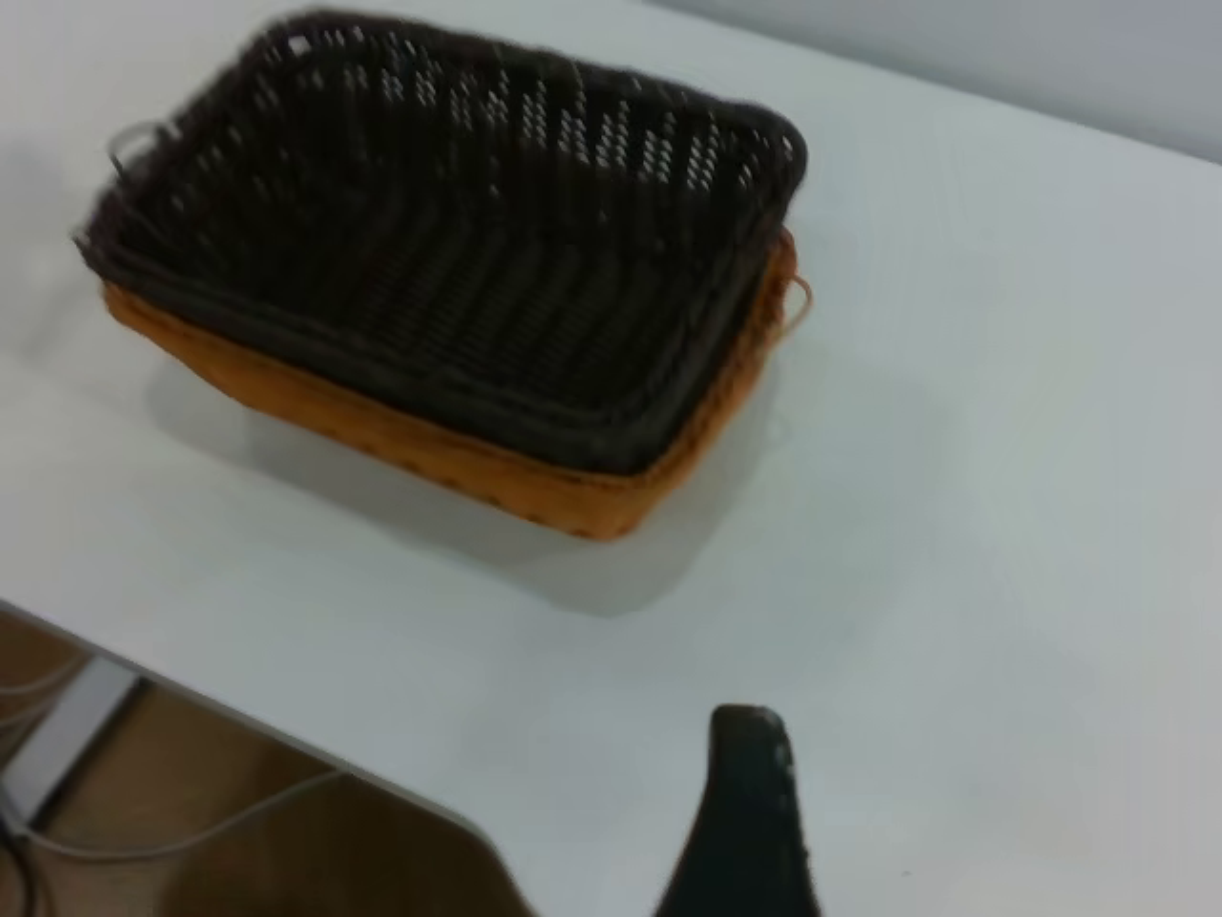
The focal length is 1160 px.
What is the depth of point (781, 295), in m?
0.565
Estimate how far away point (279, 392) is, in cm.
55.5
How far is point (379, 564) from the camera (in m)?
0.556
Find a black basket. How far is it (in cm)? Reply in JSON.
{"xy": [459, 230], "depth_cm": 65.7}
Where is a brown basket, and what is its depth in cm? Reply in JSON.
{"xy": [518, 478], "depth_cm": 51.7}
